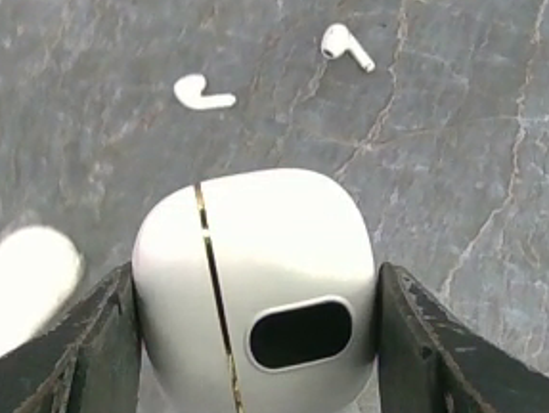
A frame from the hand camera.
The depth at the surface at (85, 180) is 37.1 centimeters.
The estimated depth of the surface at (173, 226) from the camera is 13.2 centimeters.
The estimated depth of the surface at (379, 83) from the camera is 39.1 centimeters.
In the real scene, the surface at (85, 180) and the surface at (58, 136) are separated by 3.1 centimeters, point to point.
The distance of the surface at (477, 379) from the surface at (316, 50) is about 32.8 centimeters.
The range from the camera to the surface at (477, 379) is 9.2 centimeters.
